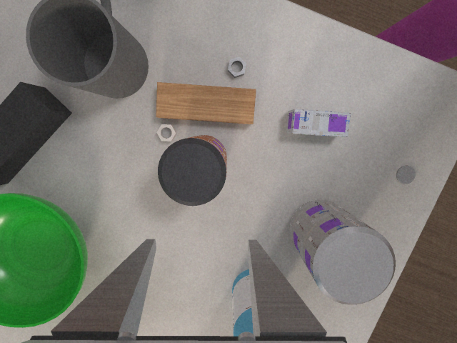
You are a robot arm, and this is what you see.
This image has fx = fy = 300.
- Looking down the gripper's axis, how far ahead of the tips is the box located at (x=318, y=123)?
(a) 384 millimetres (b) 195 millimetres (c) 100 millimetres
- (b)
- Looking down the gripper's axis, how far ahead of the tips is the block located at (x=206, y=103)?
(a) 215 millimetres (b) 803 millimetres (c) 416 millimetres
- (a)
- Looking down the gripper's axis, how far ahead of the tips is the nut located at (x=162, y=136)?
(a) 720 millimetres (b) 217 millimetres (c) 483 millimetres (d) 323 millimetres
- (b)
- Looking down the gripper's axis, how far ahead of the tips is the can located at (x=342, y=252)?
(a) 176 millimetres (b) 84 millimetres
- (b)
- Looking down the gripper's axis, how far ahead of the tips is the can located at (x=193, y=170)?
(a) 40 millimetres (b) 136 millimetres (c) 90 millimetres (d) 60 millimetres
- (c)
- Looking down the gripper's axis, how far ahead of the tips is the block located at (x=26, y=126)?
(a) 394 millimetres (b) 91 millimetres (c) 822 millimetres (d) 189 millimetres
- (d)
